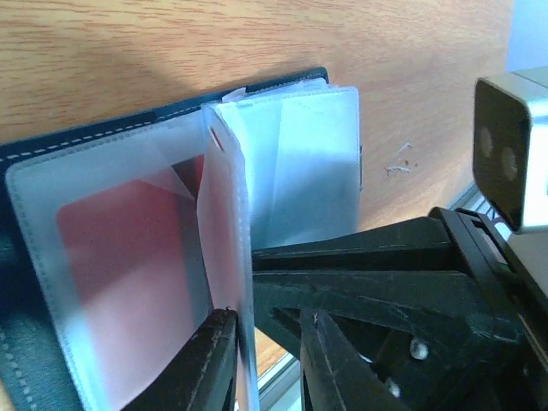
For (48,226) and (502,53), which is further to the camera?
(502,53)

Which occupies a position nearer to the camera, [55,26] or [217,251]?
[55,26]

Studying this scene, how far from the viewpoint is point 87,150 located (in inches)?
4.12

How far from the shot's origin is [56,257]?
0.103 meters

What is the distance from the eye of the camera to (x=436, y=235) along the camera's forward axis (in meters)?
0.148

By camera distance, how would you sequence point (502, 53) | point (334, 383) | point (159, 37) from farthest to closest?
point (502, 53), point (159, 37), point (334, 383)

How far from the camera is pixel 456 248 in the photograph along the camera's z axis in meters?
0.141

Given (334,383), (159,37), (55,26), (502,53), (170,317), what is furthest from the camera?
(502,53)

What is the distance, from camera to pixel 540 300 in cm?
12.3

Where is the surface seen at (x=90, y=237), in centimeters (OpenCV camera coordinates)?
(-5.2, 0.9, 11.0)

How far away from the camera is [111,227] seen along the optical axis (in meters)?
0.115

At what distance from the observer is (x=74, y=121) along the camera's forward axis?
10.1 cm

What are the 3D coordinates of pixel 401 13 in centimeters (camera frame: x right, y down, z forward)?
(8.1, -12.2, 24.4)

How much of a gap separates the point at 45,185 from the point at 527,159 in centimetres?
12.4

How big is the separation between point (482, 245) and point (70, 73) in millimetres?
145

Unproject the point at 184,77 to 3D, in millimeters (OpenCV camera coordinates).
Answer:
(-29, -42, 125)

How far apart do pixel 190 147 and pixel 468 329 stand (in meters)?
0.100

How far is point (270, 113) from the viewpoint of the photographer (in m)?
0.145

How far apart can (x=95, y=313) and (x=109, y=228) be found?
0.085 ft

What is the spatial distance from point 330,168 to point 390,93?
111 millimetres

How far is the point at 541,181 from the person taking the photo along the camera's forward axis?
0.103 meters

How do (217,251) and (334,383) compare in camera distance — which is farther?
(217,251)

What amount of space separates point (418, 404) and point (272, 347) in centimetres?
8.6
